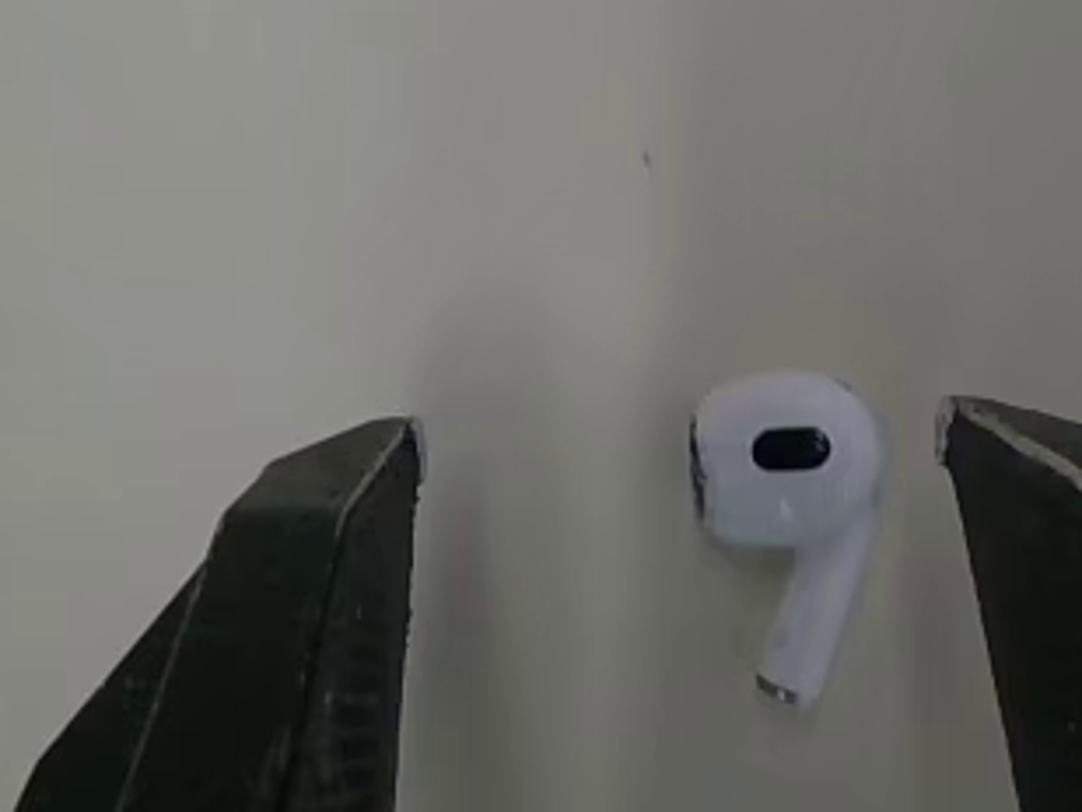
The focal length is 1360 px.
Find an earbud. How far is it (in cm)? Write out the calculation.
Location: (786, 449)
Opposite edges: (787, 372), (787, 705)
Size in pixels = 705 - 372 = 333 px
Real size: about 2.8 cm
Distance from the camera = focal length * real size / size in pixels = 1360 * 2.8 / 333 = 11.4 cm
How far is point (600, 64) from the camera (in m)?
0.11
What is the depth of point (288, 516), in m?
0.08
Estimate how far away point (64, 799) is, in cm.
6.5
